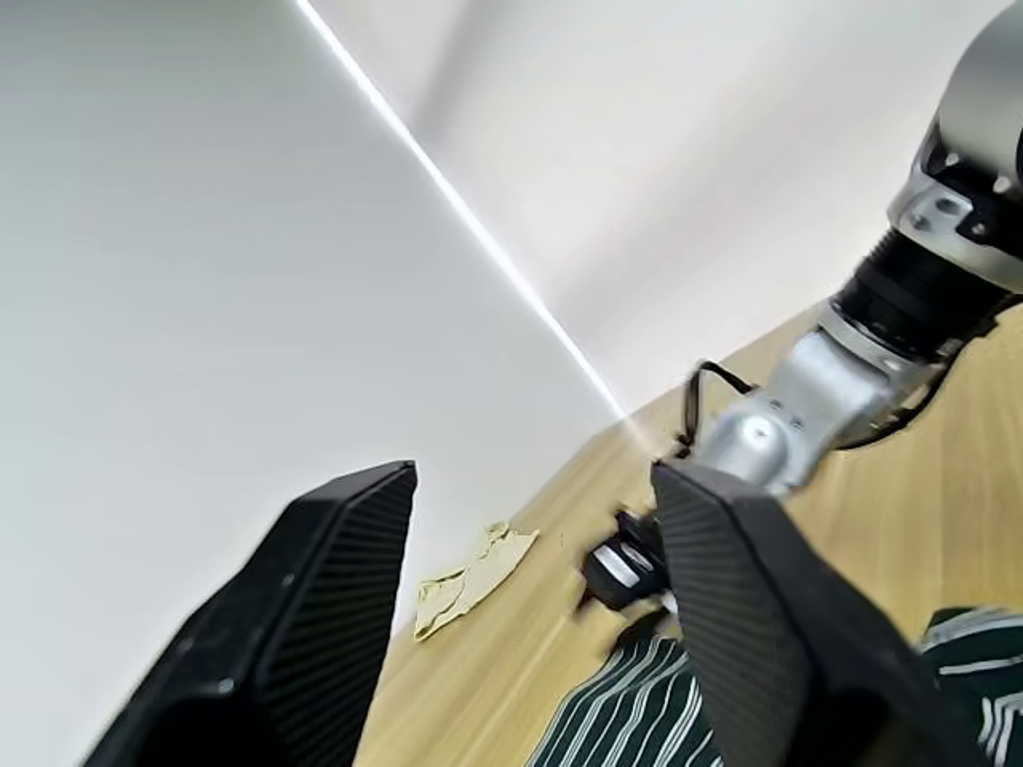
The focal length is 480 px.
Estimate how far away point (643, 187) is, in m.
0.817
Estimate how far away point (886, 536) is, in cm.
32.2
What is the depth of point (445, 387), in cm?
87.3
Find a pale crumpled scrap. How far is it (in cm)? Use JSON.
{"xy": [472, 576], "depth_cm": 74.0}
